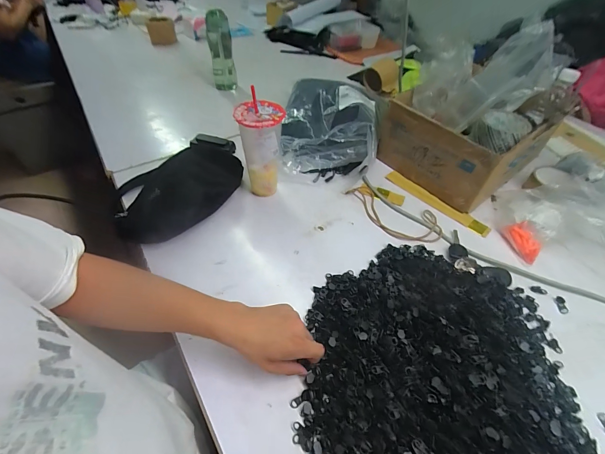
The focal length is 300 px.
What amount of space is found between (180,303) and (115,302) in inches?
2.80

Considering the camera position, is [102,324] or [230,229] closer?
[102,324]

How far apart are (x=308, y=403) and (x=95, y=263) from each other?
0.317 m

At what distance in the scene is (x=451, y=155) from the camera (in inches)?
22.95

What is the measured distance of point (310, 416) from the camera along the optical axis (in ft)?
1.233

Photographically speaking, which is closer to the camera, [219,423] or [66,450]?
[66,450]

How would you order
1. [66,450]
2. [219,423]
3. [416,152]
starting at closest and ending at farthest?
[66,450], [219,423], [416,152]

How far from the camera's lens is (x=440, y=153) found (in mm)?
599

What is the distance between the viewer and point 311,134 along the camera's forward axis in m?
0.688

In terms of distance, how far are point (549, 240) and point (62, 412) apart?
2.412ft

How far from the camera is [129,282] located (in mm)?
366

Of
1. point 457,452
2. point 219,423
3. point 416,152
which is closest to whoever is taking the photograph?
point 457,452

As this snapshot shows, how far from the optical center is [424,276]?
494 millimetres

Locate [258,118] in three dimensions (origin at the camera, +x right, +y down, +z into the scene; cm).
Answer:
(-7.6, -18.8, 51.8)

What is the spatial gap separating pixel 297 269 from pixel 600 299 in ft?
1.705

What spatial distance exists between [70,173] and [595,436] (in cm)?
224.5

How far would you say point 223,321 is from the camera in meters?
0.370

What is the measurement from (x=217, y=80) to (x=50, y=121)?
1174 mm

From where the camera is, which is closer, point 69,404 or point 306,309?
point 69,404

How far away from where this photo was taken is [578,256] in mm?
596

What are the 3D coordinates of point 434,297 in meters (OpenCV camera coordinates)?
(0.201, 0.106, 0.455)

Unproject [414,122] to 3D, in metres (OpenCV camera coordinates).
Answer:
(0.226, -0.210, 0.597)

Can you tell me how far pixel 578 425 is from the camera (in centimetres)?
38.1
